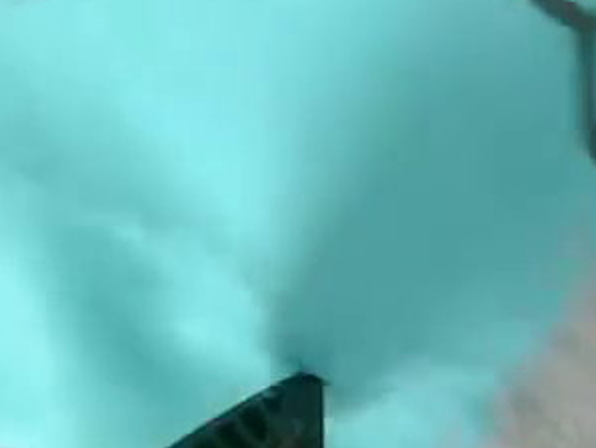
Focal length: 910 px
How far back from the teal shirt at <229, 81> is the surface at <365, 421> along the optical axis? No need to be exact. Write numbers in words. Thirty-five millimetres
What's the camera depth reading for the surface at <357, 41>? No need to be exact. Write numbers in words. One hundred twenty-five millimetres
Depth reading at the surface at <273, 137>? No need to be exact. Write numbers in words. One hundred thirty-four millimetres
